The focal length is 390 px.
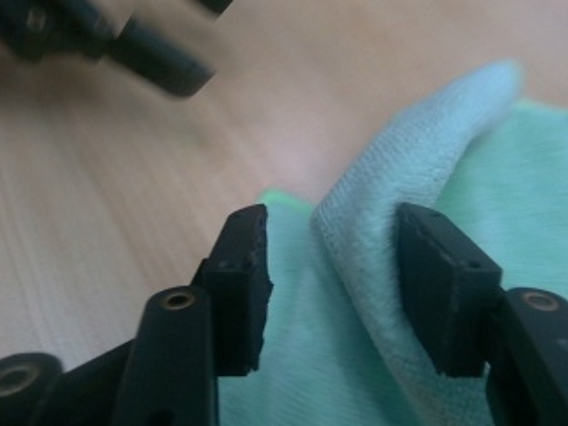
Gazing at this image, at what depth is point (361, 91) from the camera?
21.3cm

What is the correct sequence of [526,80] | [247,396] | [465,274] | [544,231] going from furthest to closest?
[526,80] → [544,231] → [247,396] → [465,274]

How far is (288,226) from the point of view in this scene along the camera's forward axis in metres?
0.18

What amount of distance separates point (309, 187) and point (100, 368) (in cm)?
13.8

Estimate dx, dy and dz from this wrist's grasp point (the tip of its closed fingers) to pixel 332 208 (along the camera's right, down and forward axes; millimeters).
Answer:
(7, -8, 49)

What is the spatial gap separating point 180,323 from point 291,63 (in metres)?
0.19

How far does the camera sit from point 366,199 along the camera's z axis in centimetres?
12.9

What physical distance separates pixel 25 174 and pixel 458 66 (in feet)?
0.80

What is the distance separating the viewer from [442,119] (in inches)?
6.01

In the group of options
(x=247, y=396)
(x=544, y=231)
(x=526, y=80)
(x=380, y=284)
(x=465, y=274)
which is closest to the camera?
(x=465, y=274)

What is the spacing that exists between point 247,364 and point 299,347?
8.0 centimetres

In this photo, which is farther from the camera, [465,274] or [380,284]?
[380,284]

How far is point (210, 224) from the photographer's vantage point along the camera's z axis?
184mm

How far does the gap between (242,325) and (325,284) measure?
3.72 inches

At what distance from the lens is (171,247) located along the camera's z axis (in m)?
0.18

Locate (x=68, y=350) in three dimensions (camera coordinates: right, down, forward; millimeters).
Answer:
(-90, 57, 164)

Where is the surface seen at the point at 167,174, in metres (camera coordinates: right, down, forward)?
(-0.058, -0.019, 0.197)

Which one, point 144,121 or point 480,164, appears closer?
point 480,164

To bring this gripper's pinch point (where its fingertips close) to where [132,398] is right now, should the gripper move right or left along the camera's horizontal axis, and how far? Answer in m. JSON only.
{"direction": "left", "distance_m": 0.033}

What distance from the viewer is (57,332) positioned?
16.7cm

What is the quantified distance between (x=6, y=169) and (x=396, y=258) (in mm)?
205

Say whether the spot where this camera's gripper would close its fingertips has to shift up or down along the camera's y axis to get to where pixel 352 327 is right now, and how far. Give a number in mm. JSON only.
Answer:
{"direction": "down", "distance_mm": 40}

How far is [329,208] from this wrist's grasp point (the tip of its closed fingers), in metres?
0.05

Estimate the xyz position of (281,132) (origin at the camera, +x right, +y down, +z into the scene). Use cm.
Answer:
(-0.1, -4.3, 20.5)

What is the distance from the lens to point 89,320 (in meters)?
0.17

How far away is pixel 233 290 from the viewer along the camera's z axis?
0.07 m

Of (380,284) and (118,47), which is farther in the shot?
(118,47)
